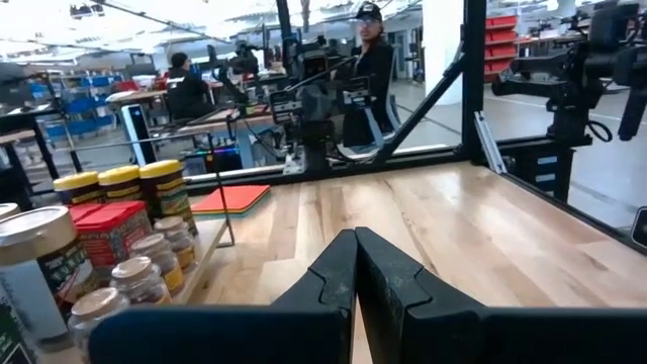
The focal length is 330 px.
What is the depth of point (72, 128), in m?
3.91
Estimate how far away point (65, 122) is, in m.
3.74
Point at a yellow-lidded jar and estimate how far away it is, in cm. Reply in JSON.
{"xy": [77, 187], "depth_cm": 40.0}
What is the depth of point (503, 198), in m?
0.55
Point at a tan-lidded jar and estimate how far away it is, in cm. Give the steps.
Position in the image: (152, 247)
Opposite edges: (142, 239), (183, 280)
Apparent size = √((183 - 142)² + (280 - 239)²) = 58 px
True size ≈ 5.9 cm
Depth = focal length × true size / apparent size = 330 × 5.9 / 58 = 33.6 cm
